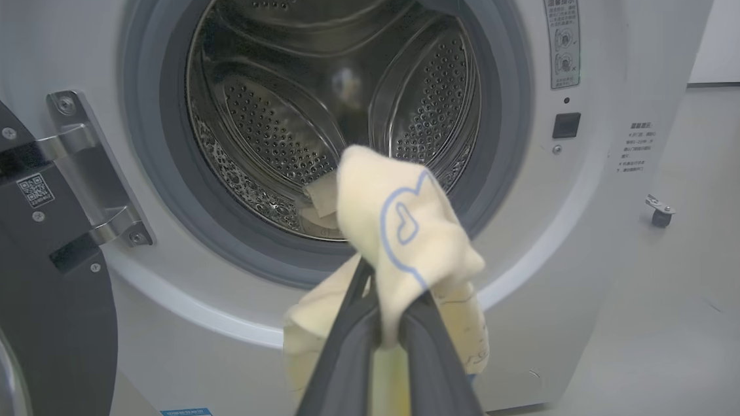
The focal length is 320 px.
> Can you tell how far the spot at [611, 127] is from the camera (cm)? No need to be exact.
22 centimetres.
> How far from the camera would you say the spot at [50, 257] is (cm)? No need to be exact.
21 centimetres.
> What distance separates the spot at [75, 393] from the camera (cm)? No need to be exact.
22 centimetres.
